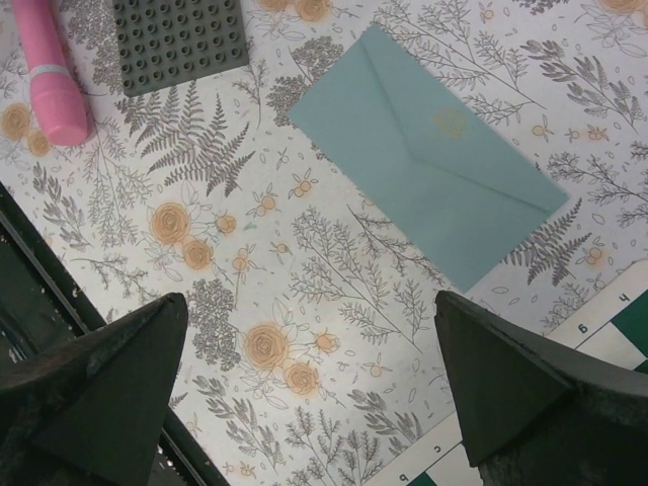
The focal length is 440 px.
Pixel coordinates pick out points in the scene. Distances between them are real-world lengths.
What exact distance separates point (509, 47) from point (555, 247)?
16.9 centimetres

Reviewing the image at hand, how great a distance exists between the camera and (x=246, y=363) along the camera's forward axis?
15.29 inches

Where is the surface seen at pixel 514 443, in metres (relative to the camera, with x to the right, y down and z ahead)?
(0.040, 0.042, 0.092)

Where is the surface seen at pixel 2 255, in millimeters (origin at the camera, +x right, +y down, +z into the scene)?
(-335, 13, 443)

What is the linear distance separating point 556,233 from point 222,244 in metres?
0.282

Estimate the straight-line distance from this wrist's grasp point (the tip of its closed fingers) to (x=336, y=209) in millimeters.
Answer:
240

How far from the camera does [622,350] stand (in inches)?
13.15

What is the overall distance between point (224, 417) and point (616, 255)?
1.151ft

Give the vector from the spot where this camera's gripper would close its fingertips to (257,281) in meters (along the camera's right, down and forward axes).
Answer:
(-0.055, 0.015, 0.242)

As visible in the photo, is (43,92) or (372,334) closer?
(372,334)

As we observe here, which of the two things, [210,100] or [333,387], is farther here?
[210,100]

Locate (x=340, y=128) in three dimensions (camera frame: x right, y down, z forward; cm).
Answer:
(1.4, -10.1, 38.5)

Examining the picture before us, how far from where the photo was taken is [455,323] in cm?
13.0

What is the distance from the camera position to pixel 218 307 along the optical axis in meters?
0.397

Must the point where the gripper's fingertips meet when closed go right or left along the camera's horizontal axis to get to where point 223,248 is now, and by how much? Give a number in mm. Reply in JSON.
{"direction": "left", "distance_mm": 88}

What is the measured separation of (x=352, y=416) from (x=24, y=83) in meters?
0.473

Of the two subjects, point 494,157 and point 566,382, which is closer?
point 566,382

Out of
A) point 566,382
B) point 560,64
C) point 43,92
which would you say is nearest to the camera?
point 566,382

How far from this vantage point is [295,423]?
1.235 ft

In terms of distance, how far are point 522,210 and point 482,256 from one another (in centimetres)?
4.9

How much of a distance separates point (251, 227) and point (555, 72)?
0.284 m

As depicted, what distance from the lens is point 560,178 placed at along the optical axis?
35.2cm

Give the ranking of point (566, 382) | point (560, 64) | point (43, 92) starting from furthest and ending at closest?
point (43, 92) → point (560, 64) → point (566, 382)

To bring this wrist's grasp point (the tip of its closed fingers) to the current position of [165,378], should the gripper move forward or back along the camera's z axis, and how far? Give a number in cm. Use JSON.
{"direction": "back", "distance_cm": 2.2}

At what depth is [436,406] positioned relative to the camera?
356 mm

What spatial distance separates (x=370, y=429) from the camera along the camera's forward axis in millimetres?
364

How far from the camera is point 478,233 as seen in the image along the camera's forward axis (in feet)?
1.180
